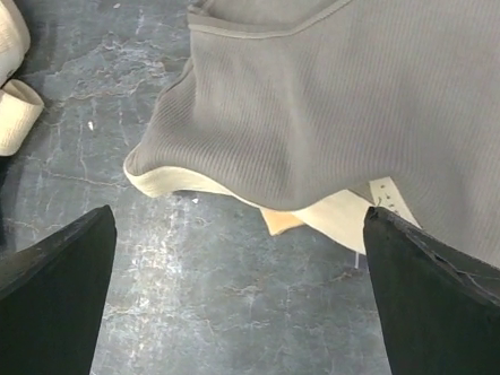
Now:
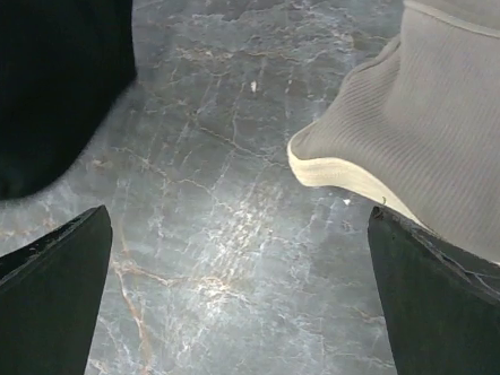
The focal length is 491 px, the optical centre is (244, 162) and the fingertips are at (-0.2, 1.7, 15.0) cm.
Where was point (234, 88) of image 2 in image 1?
[74, 132]
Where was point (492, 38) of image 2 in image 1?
[257, 40]
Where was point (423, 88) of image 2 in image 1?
[217, 91]
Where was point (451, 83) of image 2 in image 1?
[236, 82]
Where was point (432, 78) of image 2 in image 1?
[221, 82]
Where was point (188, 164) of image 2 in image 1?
[52, 210]
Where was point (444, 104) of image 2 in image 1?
[234, 100]
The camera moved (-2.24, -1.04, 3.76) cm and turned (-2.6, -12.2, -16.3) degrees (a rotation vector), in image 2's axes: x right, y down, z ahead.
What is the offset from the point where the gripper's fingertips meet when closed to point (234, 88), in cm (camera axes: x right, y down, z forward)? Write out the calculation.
Same point in image 1: (74, 132)
Lens distortion: small
With the camera's turn undone = (74, 132) rotated by (2.6, 12.2, 16.3) degrees = (200, 81)
Parallax in x = 200 − 234 = -34 px
Pixels from centre = 200 − 244 = -44 px
Depth = (focal length × move right − pixels from centre × move ahead) ÷ parallax = (491 × (-2.24) − (-44) × 3.76) ÷ (-34) = (-1099.84 − (-165.44)) ÷ (-34) = -934.4 ÷ (-34) = 27.5 cm
Right of the camera = (x − centre x) × depth ÷ focal length = (234 − 244) × 27.5 ÷ 491 = -0.6 cm
Down from the camera = (y − centre y) × depth ÷ focal length = (88 − 162) × 27.5 ÷ 491 = -4.1 cm
From the fingertips = (right, down, depth) − fingertips = (-0.6, -4.1, 27.5) − (-0.2, 1.7, 15.0) = (-0.4, -5.8, 12.5) cm
Between the fingers? no
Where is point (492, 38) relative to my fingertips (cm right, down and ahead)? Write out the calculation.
Same point in image 1: (257, 40)
Lens distortion: small
With the camera's turn undone = (257, 40) rotated by (2.6, 12.2, 16.3) degrees = (403, 36)
Parallax in x = 403 − 492 = -89 px
Pixels from centre = 403 − 244 = 159 px
Depth = (focal length × move right − pixels from centre × move ahead) ÷ parallax = (491 × (-2.24) − 159 × 3.76) ÷ (-89) = (-1099.84 − 597.84) ÷ (-89) = -1697.68 ÷ (-89) = 19.1 cm
Right of the camera ≈ 9.8 cm
Down from the camera ≈ -4.8 cm
From the fingertips = (right, down, depth) − fingertips = (9.8, -4.8, 19.1) − (-0.2, 1.7, 15.0) = (10.0, -6.5, 4.1) cm
Between the fingers? no
